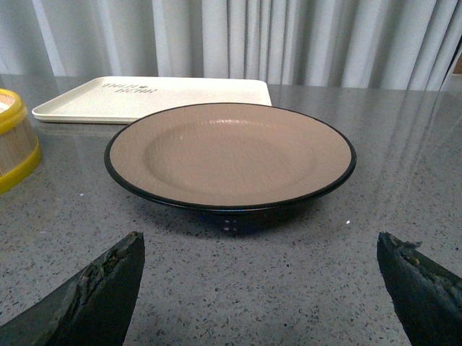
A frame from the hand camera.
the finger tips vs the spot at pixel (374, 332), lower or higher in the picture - Higher
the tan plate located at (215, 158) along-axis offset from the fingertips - 19.4 centimeters
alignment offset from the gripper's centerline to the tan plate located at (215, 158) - Left 2.5 centimeters; down 6.4 centimeters
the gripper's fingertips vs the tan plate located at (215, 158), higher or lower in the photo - Lower
